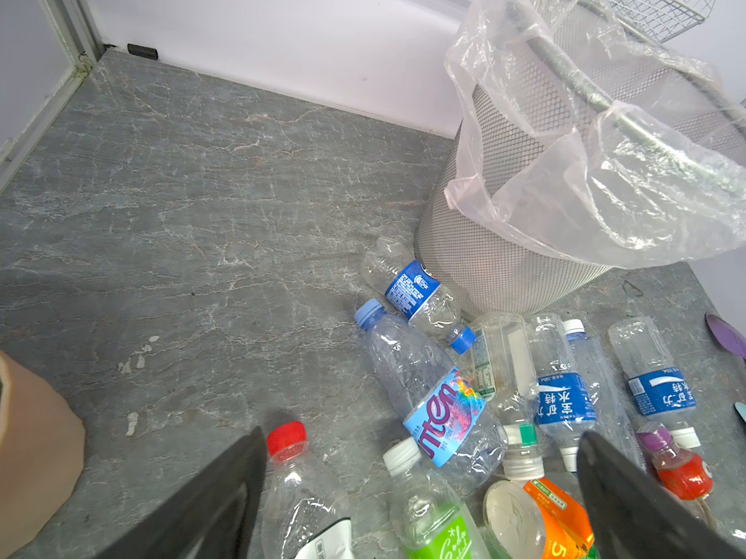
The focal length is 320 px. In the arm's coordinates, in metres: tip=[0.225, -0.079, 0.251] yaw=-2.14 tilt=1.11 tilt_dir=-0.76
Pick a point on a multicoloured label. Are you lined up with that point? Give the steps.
Multicoloured label: pixel (446, 414)
Where the gripper would land if it went straight down: (324, 490)
Offset right in the image ≈ 0.105 m
Offset up in the image ≈ 0.057 m
Image right, in the arm's axes = (cos(yaw), sin(yaw)) = (cos(-2.14), sin(-2.14)) = (-0.539, -0.842)
Image up, in the arm's axes = (-sin(yaw), cos(yaw)) = (0.842, -0.539)
Move = offset right × image right + offset up × image up = 0.105 × (-0.539, -0.842) + 0.057 × (0.842, -0.539) = (-0.009, -0.119) m
Goal = tip + move = (0.225, -0.079) + (-0.009, -0.119) = (0.216, -0.198) m
Length of the move = √((-0.009)² + (-0.119)²) = 0.119 m
Lined up (within 0.02 m)? 0.119 ≥ 0.02, so no
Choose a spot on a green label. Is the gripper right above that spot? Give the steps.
Green label: pixel (449, 540)
Where the gripper would land if it went straight down: (324, 490)
Offset right in the image ≈ 0.099 m
Offset up in the image ≈ -0.032 m
Image right, in the arm's axes = (cos(yaw), sin(yaw)) = (cos(-2.14), sin(-2.14)) = (-0.539, -0.842)
Image up, in the arm's axes = (-sin(yaw), cos(yaw)) = (0.842, -0.539)
Move = offset right × image right + offset up × image up = 0.099 × (-0.539, -0.842) + (-0.032) × (0.842, -0.539) = (-0.080, -0.066) m
Goal = tip + move = (0.225, -0.079) + (-0.080, -0.066) = (0.145, -0.145) m
Length of the move = √((-0.080)² + (-0.066)²) = 0.104 m
Lined up (within 0.02 m)? 0.104 ≥ 0.02, so no
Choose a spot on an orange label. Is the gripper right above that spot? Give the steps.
Orange label: pixel (555, 501)
Where the gripper would land if it went straight down: (324, 490)
Offset right in the image ≈ 0.219 m
Offset up in the image ≈ -0.008 m
Image right, in the arm's axes = (cos(yaw), sin(yaw)) = (cos(-2.14), sin(-2.14)) = (-0.539, -0.842)
Image up, in the arm's axes = (-sin(yaw), cos(yaw)) = (0.842, -0.539)
Move = offset right × image right + offset up × image up = 0.219 × (-0.539, -0.842) + (-0.008) × (0.842, -0.539) = (-0.125, -0.180) m
Goal = tip + move = (0.225, -0.079) + (-0.125, -0.180) = (0.100, -0.259) m
Length of the move = √((-0.125)² + (-0.180)²) = 0.219 m
Lined up (within 0.02 m)? 0.219 ≥ 0.02, so no
